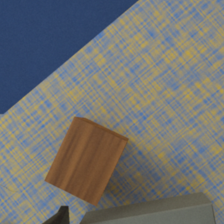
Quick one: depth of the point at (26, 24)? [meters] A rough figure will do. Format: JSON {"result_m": 0.98}
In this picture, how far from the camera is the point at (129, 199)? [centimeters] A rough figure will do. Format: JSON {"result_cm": 18}
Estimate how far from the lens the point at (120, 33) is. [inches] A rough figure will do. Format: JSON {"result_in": 7}
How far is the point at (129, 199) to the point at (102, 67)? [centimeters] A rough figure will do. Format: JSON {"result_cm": 10}
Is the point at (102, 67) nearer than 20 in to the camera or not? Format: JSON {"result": true}
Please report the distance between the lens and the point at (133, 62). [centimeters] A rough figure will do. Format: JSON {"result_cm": 19}
